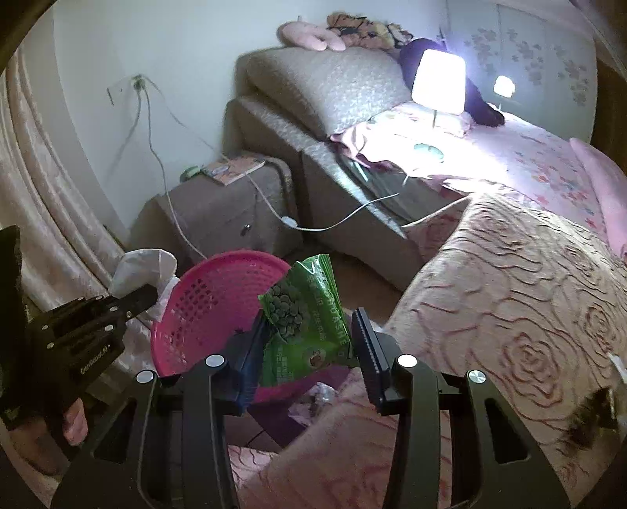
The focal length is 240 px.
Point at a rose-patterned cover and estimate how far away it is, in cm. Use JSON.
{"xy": [477, 301], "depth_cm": 15.8}
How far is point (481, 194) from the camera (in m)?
0.253
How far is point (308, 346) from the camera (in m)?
0.101
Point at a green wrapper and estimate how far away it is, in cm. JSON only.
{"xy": [310, 340], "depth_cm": 10.2}
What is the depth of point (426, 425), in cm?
4.6
